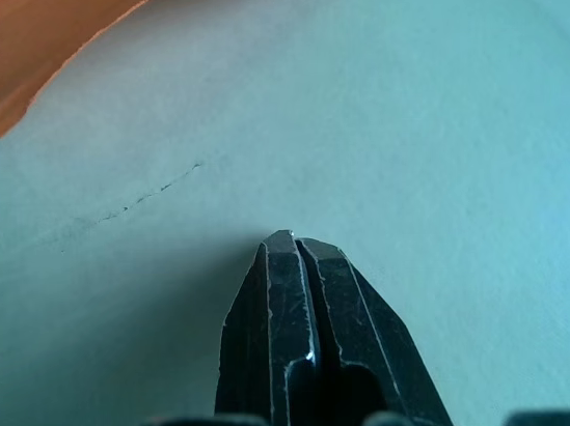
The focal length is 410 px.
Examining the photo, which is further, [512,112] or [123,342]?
[512,112]

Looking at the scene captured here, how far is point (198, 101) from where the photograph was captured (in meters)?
0.126

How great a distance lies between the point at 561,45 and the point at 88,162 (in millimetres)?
166

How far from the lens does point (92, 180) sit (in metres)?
0.113

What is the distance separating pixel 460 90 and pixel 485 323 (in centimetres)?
7.5

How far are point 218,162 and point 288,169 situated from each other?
0.021 metres

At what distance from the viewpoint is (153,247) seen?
10.7 cm

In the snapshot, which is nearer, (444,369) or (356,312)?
(356,312)

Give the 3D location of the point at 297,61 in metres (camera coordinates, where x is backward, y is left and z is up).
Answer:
(-0.135, -0.004, 0.051)

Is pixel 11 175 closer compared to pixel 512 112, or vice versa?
pixel 11 175

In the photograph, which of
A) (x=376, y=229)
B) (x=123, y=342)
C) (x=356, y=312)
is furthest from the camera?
(x=376, y=229)

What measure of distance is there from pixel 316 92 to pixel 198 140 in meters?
0.041

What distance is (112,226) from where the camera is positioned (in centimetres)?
10.8

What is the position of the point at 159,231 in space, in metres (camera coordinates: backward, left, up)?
(-0.109, 0.034, -0.005)

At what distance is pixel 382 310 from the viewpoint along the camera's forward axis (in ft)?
0.228

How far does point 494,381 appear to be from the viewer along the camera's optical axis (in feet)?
0.331

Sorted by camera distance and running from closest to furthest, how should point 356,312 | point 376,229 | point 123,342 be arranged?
point 356,312
point 123,342
point 376,229

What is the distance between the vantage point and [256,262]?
7.8 centimetres

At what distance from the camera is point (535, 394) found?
0.328 ft

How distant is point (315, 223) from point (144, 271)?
4.8 cm

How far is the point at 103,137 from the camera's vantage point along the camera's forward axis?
0.118 metres

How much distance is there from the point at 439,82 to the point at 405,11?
1.27 inches

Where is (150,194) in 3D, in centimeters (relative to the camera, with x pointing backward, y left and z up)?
(-11.3, 3.8, 0.5)
